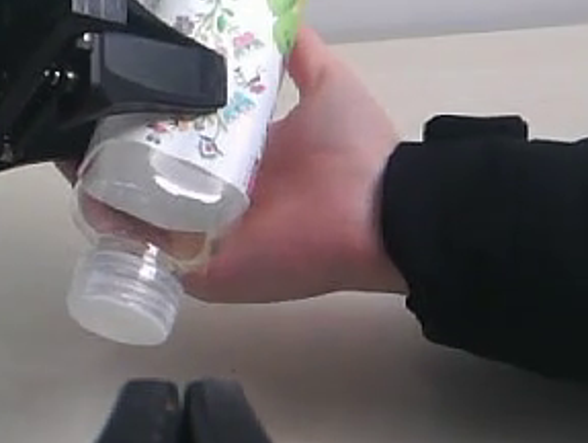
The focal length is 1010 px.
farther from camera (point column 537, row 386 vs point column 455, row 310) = point column 537, row 386
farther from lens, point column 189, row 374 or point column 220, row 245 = point column 189, row 374
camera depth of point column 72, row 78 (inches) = 12.0
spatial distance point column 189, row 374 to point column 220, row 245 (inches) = 3.7
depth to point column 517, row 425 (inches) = 16.0
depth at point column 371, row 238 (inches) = 14.4
